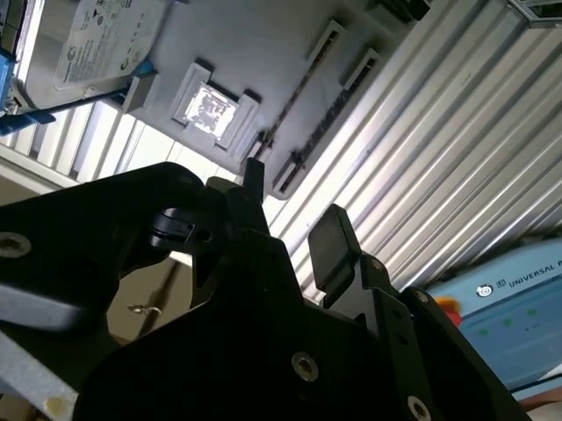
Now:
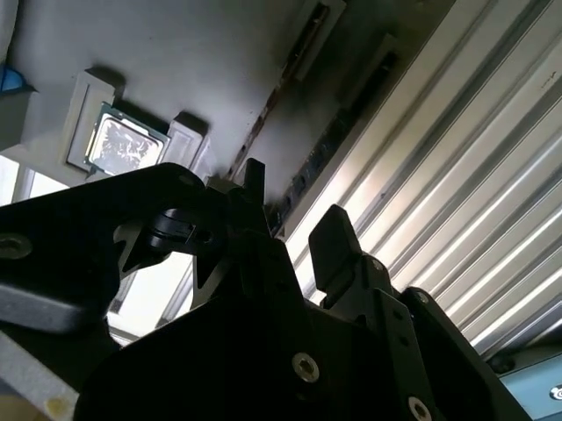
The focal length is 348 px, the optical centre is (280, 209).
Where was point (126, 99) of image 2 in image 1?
[213, 80]
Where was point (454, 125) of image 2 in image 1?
[412, 104]
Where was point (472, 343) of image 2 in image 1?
[429, 262]
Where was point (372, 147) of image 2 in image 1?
[361, 116]
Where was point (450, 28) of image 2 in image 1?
[408, 45]
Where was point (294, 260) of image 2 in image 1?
[308, 193]
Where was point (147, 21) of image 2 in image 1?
[233, 34]
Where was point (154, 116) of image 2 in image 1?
[229, 91]
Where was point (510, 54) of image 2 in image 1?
[444, 62]
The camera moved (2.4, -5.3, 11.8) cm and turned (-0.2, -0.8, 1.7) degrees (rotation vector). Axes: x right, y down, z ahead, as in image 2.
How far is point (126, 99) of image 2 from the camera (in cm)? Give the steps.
Match in image 1: (213, 80)
Lens distortion: small
Without the rotation = (213, 80) rotated by (0.2, 0.8, -1.7) degrees = (214, 81)
Shift in x = 214 − 126 = 88 px
Pixels from centre = 214 − 280 = -66 px
Depth = (focal length × move right − pixels from centre × move ahead) / shift = (348 × 2.4 − (-66) × 11.8) / 88 = (835.2 − (-778.8)) / 88 = 1614 / 88 = 18.3 cm
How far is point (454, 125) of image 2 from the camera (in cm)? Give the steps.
Match in image 1: (412, 104)
Lens distortion: small
Without the rotation = (412, 104) rotated by (0.2, 0.8, -1.7) degrees = (415, 98)
Shift in x = 415 − 454 = -39 px
Pixels from centre = 415 − 280 = 135 px
Depth = (focal length × move right − pixels from centre × move ahead) / shift = (348 × 2.4 − 135 × 11.8) / (-39) = (835.2 − 1593) / (-39) = -757.8 / (-39) = 19.4 cm
